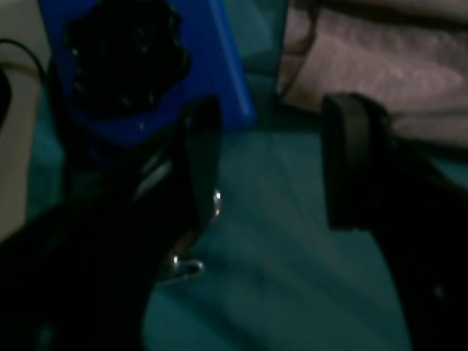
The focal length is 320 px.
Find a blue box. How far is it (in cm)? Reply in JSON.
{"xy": [135, 35], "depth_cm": 16.0}
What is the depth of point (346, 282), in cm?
19.1
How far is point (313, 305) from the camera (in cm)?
19.1
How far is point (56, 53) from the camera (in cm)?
17.9
